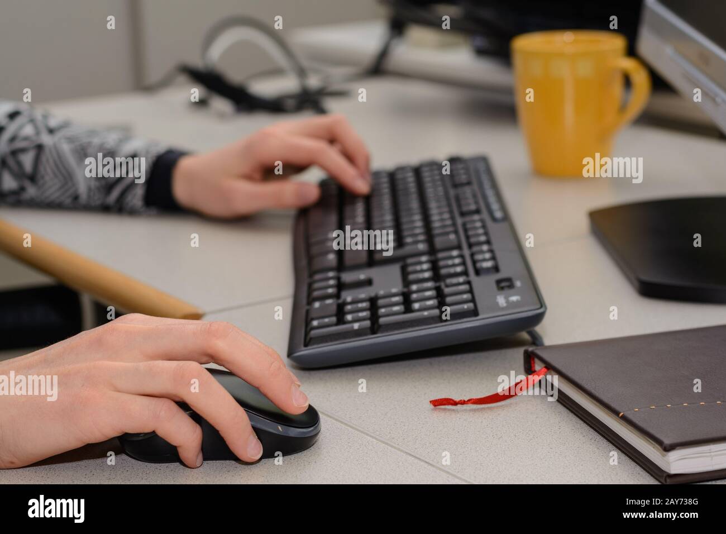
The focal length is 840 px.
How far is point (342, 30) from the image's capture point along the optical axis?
1729mm

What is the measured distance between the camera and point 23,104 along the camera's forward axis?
985 millimetres

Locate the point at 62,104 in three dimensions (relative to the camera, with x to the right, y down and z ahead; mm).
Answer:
(-511, -277, 1431)

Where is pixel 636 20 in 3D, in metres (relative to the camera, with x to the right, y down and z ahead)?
(0.36, -0.32, 1.11)

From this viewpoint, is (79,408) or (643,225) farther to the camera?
(643,225)

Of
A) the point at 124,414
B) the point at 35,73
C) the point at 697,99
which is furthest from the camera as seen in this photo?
the point at 35,73

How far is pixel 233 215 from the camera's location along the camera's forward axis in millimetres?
843

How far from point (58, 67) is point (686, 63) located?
1950mm

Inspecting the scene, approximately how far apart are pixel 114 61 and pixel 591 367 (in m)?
2.21

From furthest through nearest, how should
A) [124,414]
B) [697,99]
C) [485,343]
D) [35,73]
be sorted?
1. [35,73]
2. [697,99]
3. [485,343]
4. [124,414]

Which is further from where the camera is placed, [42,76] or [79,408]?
[42,76]

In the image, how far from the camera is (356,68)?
159 cm

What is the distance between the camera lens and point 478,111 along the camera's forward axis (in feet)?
4.19

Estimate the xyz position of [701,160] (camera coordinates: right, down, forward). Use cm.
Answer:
(39, -12, 96)

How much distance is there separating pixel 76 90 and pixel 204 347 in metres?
2.10

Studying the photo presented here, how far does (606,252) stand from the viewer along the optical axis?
2.36ft

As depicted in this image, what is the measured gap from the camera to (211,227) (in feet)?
2.75

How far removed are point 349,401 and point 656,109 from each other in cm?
78

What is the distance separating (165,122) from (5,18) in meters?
1.21

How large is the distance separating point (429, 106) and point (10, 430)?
3.24ft

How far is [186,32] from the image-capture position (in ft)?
8.10

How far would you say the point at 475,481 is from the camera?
0.43m

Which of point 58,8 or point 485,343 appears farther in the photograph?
point 58,8
